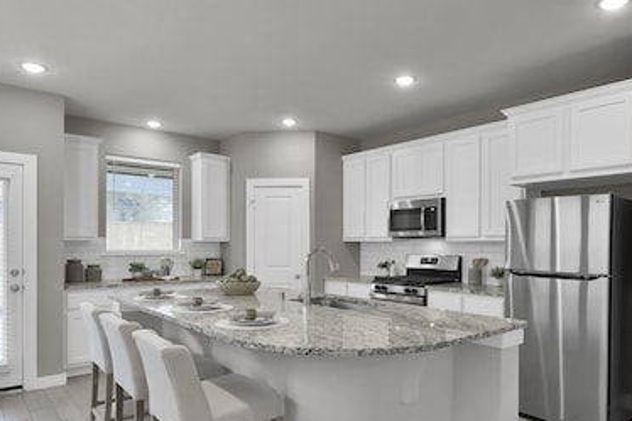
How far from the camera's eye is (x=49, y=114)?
462 centimetres

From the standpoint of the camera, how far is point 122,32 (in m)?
3.32

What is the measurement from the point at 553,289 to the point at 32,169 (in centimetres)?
442

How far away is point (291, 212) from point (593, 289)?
11.6 ft

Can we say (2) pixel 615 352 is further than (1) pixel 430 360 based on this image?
Yes

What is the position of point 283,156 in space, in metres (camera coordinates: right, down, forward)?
(-0.38, -0.64, 5.94)

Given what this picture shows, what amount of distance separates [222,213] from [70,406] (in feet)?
9.18

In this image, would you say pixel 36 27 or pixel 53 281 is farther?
pixel 53 281

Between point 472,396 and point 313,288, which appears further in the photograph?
point 313,288

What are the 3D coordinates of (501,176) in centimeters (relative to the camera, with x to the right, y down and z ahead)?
(170, -30, 429)

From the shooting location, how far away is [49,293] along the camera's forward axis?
4.50 m

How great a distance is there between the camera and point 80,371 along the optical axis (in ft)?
15.8

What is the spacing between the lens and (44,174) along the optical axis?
179 inches

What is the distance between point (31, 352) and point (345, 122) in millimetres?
3797

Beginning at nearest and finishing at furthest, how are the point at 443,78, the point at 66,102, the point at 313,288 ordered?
the point at 443,78 < the point at 66,102 < the point at 313,288

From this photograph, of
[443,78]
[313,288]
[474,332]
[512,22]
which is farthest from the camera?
[313,288]

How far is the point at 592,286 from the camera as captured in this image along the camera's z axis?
3.05 m

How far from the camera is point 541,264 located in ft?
11.0

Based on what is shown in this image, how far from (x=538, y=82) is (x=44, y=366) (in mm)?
4964

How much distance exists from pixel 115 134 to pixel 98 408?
318cm

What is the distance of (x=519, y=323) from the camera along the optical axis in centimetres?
232

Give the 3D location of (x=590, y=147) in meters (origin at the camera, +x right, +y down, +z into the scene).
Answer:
(1.98, -0.44, 3.34)

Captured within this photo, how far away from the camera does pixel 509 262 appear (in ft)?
11.7
